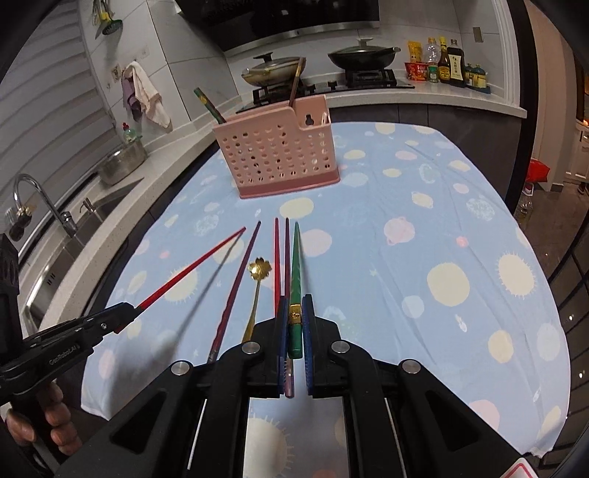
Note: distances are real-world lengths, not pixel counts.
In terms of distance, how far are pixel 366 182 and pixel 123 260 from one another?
504 millimetres

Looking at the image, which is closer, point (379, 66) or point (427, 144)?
point (427, 144)

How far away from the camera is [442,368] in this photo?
14.5 centimetres

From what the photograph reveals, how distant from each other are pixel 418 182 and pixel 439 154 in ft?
0.464

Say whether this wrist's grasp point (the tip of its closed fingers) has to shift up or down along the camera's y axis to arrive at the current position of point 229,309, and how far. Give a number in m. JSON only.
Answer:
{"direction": "down", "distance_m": 0.034}

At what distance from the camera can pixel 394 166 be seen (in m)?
0.370

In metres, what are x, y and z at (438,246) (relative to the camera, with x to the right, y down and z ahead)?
(0.170, -0.001, 0.234)

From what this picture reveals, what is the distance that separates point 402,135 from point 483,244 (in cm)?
35.6

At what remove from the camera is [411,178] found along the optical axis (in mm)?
334

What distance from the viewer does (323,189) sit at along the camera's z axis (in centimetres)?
36.1

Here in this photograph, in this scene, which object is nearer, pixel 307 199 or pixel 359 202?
pixel 359 202

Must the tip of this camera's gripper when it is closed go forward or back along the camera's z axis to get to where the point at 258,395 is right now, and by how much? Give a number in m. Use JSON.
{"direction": "back", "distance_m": 0.066}

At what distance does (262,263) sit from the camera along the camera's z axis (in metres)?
0.269

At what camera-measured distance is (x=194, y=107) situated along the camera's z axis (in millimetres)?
788

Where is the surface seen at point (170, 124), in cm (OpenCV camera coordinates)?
(-55.1, -54.0, 78.3)

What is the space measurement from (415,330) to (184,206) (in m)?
0.453

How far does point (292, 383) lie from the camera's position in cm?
17.1

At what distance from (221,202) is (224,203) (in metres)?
0.011

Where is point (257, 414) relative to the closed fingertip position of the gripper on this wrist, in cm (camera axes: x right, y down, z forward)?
(-3.5, 11.0, 2.8)

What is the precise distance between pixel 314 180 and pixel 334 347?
331mm

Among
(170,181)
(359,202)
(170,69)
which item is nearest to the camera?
(359,202)

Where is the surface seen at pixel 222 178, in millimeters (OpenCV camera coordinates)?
(-166, -158, 486)

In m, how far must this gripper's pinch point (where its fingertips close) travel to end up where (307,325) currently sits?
0.040

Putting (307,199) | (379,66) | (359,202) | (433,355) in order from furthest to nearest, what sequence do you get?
(379,66) → (307,199) → (359,202) → (433,355)

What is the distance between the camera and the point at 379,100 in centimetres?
63.1

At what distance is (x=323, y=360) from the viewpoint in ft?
0.231

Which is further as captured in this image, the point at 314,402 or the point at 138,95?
the point at 138,95
